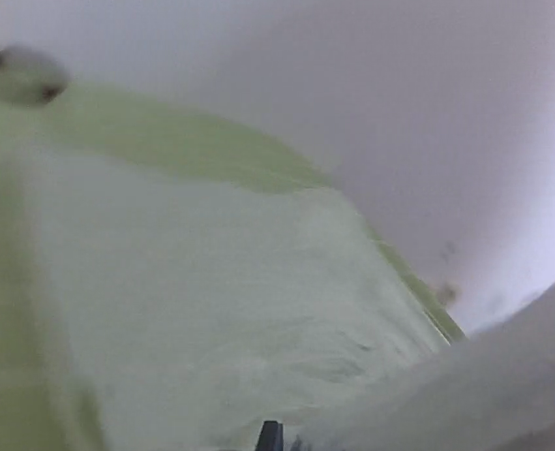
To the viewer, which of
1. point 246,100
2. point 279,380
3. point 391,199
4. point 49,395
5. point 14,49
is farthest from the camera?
point 391,199

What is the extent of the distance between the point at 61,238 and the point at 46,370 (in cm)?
8.6

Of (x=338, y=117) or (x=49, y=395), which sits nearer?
(x=49, y=395)

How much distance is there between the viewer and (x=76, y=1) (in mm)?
326

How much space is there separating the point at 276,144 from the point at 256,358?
346mm

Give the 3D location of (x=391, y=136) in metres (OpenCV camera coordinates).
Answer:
(0.142, -0.114, 0.592)

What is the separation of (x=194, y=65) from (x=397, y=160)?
1.034 feet

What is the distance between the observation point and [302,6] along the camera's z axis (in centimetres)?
42.1

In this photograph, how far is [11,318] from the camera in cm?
17.4

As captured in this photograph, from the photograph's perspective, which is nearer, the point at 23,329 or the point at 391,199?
the point at 23,329

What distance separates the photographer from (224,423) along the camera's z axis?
0.600 feet

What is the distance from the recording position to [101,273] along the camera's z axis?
0.229 metres

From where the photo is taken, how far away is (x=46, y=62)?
351 mm

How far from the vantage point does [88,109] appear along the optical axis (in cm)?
37.0

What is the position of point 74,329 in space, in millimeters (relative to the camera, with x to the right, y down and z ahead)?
(-88, 42, 190)

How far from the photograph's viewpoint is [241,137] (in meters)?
0.505

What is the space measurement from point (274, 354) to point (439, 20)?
0.441 metres

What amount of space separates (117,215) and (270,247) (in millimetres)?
106

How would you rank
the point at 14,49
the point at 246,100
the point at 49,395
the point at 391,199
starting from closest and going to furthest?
1. the point at 49,395
2. the point at 14,49
3. the point at 246,100
4. the point at 391,199

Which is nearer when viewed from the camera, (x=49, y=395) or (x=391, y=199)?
(x=49, y=395)

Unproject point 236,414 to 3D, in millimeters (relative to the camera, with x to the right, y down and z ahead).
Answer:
(-18, 78, 189)

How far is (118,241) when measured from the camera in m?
0.257

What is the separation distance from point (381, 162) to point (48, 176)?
0.447m
